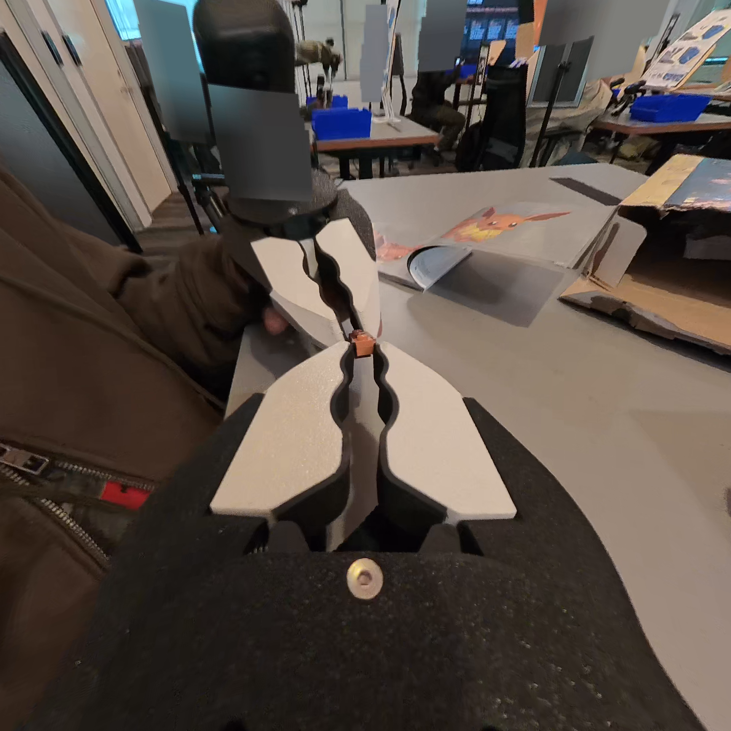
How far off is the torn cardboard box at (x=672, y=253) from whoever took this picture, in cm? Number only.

38.6

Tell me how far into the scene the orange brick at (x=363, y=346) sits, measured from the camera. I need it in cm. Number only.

13.9

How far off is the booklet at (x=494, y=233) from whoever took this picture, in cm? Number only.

29.2

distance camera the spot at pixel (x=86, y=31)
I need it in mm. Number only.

2445

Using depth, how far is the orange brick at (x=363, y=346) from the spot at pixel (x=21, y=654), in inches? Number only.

9.0

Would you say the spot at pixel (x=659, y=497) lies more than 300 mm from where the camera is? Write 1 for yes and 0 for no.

0

